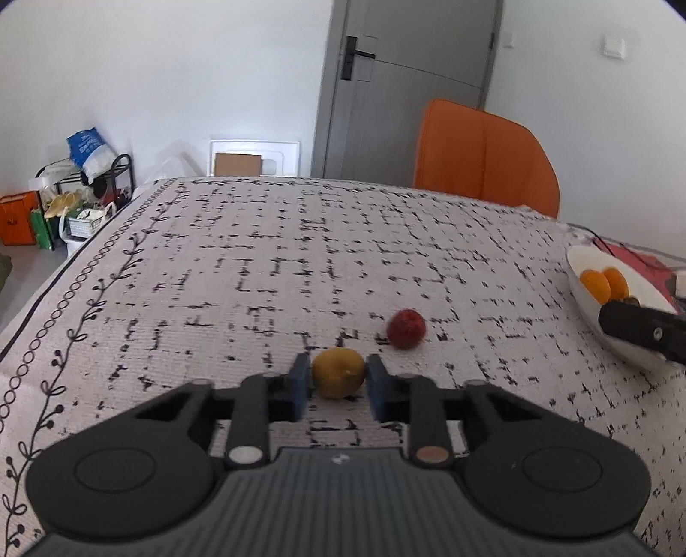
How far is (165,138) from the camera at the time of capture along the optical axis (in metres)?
1.367

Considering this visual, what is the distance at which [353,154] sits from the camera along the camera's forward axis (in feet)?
5.128

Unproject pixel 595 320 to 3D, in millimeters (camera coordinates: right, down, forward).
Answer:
(225, 30, 217)

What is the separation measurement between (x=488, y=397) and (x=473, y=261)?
0.233m

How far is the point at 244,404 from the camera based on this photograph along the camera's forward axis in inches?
3.16

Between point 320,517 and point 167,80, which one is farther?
point 167,80

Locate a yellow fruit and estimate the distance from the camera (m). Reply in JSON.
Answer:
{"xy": [338, 372], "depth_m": 0.136}

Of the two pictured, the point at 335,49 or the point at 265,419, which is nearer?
the point at 265,419

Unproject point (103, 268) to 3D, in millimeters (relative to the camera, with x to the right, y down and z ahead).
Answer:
(-196, -15, 211)

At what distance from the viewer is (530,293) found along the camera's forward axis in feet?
0.877

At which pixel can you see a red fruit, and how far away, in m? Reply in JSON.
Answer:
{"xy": [405, 328], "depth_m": 0.188}

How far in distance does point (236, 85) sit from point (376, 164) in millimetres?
844

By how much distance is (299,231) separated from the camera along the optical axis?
298mm

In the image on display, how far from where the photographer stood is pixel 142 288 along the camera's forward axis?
202mm

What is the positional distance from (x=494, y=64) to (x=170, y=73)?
1.697 m

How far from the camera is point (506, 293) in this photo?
0.857 feet

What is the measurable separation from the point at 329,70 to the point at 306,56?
0.428ft

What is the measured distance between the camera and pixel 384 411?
98mm

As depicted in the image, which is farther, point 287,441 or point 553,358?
point 553,358
